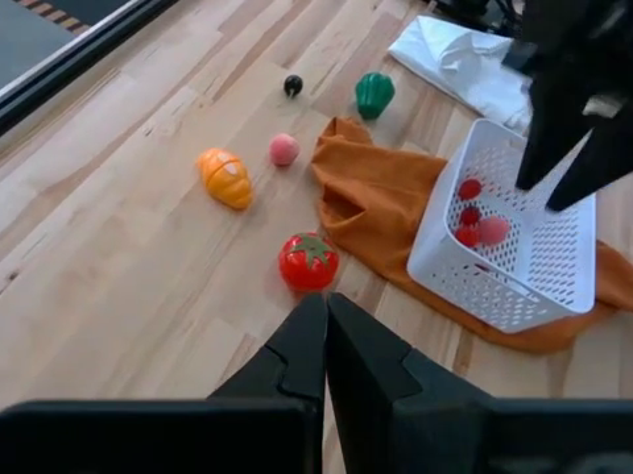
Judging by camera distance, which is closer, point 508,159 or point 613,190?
point 508,159

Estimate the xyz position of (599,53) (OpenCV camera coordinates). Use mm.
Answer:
(168, -110, 263)

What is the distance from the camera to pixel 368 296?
0.43 m

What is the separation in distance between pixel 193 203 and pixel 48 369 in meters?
0.19

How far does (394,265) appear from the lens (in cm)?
44.1

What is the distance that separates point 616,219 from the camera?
0.60 m

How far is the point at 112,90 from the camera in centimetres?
46.3

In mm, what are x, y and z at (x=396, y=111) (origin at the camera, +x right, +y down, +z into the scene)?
(106, -169, 581)

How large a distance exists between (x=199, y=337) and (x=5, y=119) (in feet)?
0.96

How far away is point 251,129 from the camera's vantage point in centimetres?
49.2

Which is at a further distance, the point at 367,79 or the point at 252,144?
the point at 367,79

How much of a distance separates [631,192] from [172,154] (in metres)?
0.64

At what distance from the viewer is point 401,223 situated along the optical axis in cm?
45.6

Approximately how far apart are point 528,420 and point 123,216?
0.41m

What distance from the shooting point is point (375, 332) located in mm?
82

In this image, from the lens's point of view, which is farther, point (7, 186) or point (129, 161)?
point (129, 161)

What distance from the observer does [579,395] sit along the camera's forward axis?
0.44 metres

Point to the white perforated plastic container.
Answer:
[529,250]
